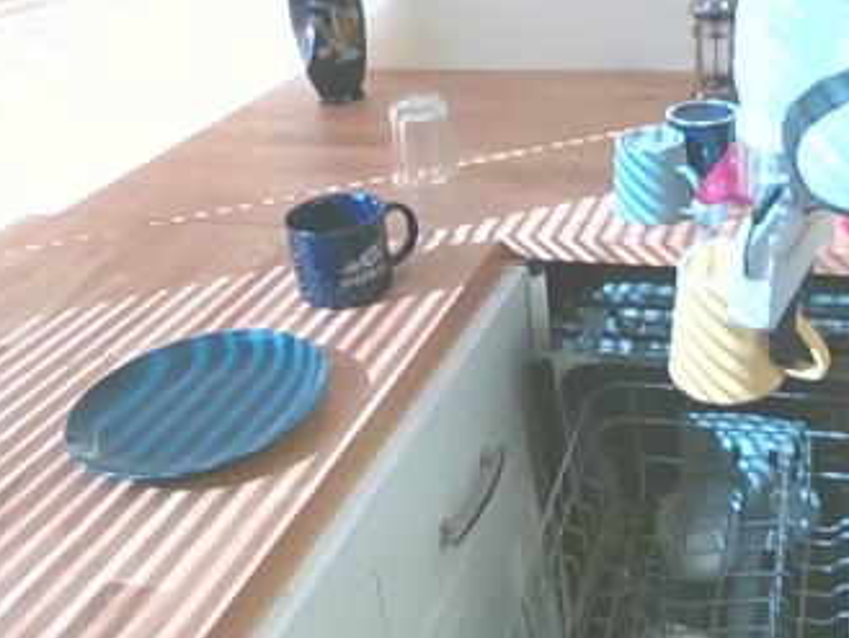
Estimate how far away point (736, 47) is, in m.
0.741
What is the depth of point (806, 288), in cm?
86.5
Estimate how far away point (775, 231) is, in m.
0.750
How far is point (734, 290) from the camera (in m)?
0.770
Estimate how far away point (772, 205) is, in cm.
76.0
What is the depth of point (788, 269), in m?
0.781
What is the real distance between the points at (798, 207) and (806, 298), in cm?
12.5
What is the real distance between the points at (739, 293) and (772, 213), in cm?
6.5
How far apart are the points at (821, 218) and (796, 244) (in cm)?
5.6
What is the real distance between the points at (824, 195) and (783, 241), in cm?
11.9
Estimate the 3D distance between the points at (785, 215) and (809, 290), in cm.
12.8
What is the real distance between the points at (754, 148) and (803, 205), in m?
0.063
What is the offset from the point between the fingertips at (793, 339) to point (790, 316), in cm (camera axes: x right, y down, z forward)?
-1.0, -2.4, -3.6
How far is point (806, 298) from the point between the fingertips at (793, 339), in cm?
4.8
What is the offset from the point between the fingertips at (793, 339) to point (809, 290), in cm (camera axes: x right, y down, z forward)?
0.6, -4.6, -3.1
